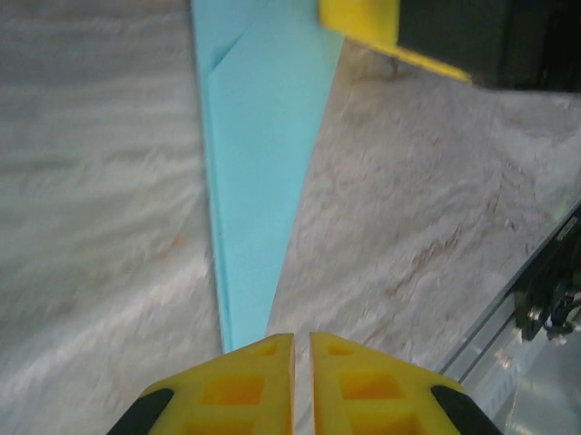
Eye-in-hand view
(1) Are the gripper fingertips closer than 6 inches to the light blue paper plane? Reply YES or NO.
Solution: YES
